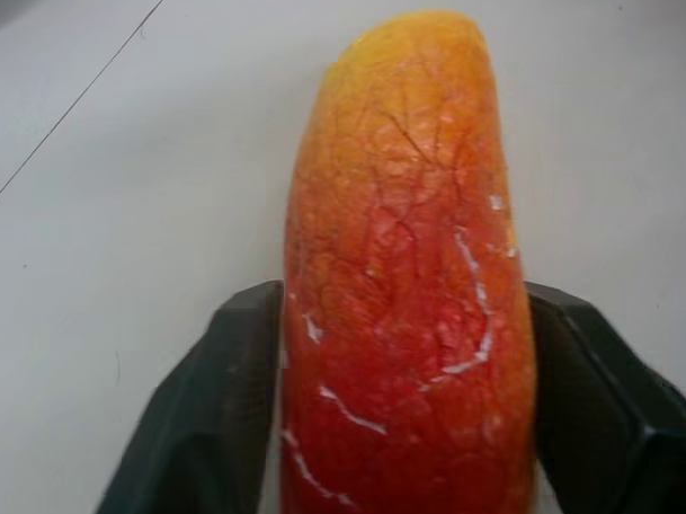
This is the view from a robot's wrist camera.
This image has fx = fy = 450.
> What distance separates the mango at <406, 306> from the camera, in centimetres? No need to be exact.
7
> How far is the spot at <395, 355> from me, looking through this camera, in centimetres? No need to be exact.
6
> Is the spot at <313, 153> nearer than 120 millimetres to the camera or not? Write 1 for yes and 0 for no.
1
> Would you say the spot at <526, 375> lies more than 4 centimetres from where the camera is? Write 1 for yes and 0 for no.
1
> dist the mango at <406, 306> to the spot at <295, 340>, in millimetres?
19
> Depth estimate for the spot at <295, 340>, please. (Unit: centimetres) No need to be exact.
7
